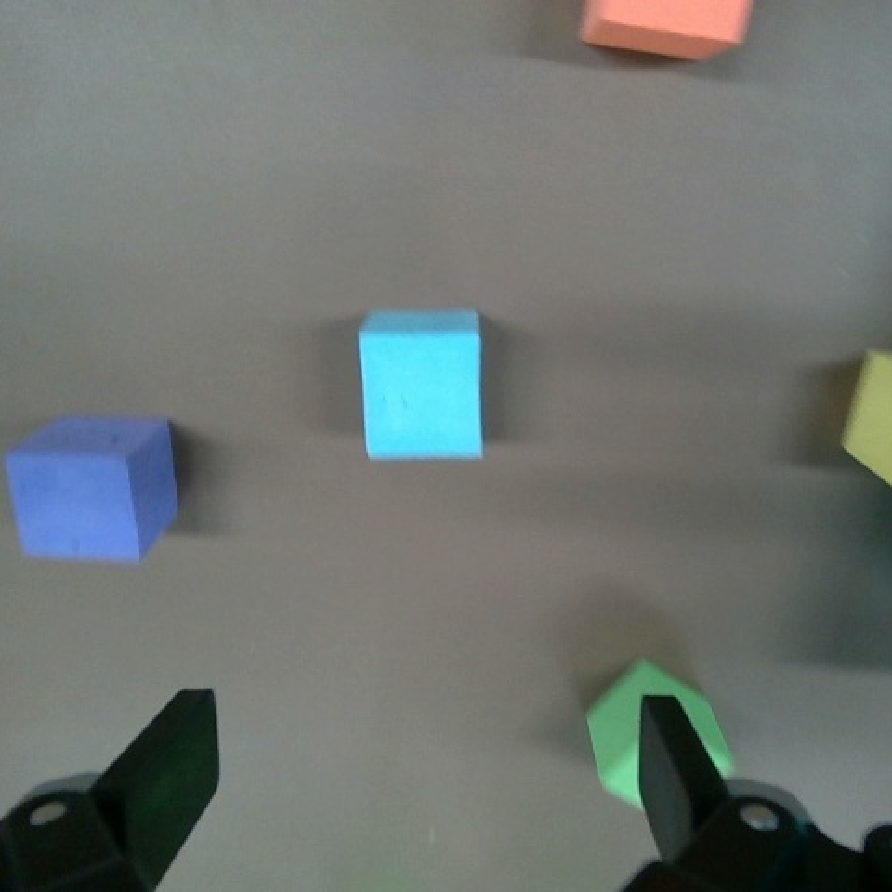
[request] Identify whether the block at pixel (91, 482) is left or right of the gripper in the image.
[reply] Left
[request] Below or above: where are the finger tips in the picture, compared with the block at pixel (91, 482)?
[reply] Below
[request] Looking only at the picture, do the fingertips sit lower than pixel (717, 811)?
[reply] No
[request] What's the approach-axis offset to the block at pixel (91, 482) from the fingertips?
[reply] 20.8 cm
